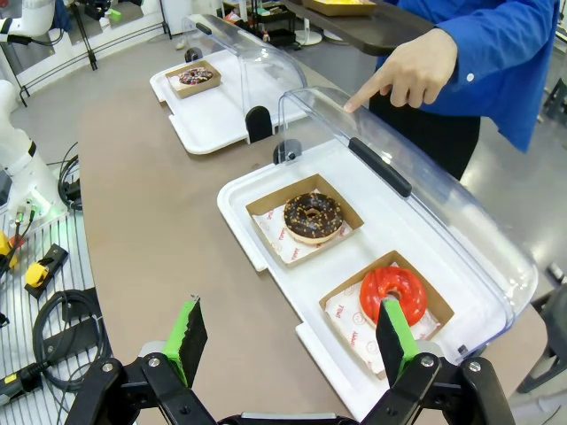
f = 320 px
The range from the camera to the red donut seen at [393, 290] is 41 cm.
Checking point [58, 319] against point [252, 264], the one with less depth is point [252, 264].
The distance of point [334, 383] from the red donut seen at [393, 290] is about 15 cm.
